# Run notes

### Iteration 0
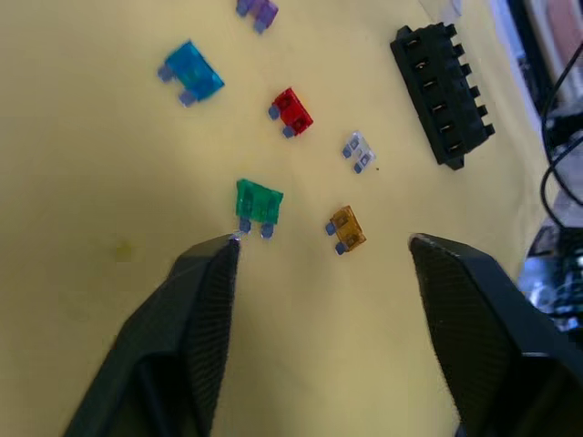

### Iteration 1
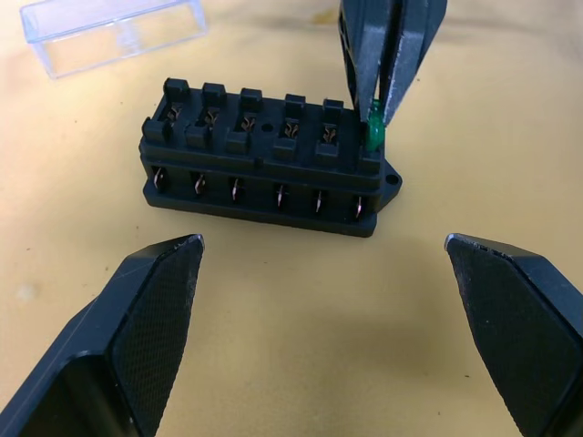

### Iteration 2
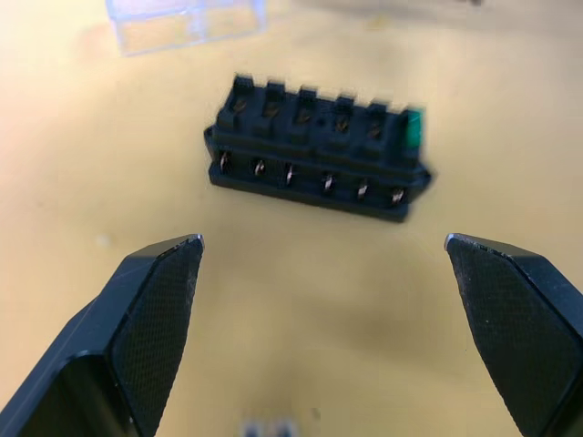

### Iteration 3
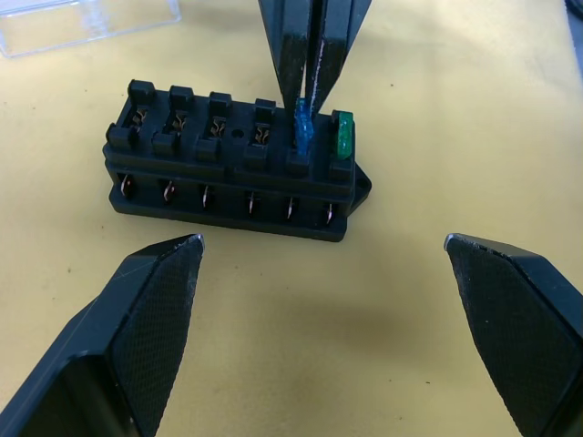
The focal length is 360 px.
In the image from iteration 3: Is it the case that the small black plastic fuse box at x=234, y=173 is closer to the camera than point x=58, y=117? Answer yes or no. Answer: Yes.
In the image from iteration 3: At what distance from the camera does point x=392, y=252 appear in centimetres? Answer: It's roughly 13.8 cm from the lens.
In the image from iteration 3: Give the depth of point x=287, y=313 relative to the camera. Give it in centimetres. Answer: Somewhere near 12.4 cm.
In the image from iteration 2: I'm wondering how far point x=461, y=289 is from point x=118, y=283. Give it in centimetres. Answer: Roughly 8.3 cm.
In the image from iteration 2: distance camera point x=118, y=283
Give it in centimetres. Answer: It's 6.8 cm away.
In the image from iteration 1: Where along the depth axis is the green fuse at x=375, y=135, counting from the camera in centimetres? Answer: That's 12.1 cm.
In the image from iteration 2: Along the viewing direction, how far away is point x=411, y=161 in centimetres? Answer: Roughly 14.5 cm from the viewpoint.
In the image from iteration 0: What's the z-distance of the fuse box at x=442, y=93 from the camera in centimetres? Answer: Maybe 24.4 cm.
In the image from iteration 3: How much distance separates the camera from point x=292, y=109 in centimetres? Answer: About 12.5 cm.
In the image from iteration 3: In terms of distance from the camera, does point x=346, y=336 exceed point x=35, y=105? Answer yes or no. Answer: No.
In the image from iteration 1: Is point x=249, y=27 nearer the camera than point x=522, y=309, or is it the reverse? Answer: That would be point x=522, y=309.
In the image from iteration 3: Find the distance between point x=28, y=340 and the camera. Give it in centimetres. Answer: Its depth is about 11.4 cm.
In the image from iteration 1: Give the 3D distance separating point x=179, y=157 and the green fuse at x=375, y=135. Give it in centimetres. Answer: approx 6.9 cm
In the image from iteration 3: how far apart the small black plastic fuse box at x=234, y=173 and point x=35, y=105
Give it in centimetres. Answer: I'd say 11.2 cm.
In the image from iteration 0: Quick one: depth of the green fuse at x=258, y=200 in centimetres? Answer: The depth is 12.8 cm.
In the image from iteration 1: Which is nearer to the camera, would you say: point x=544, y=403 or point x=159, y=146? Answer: Closer: point x=544, y=403
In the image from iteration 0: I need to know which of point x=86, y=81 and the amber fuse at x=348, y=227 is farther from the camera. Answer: The amber fuse at x=348, y=227 is further.
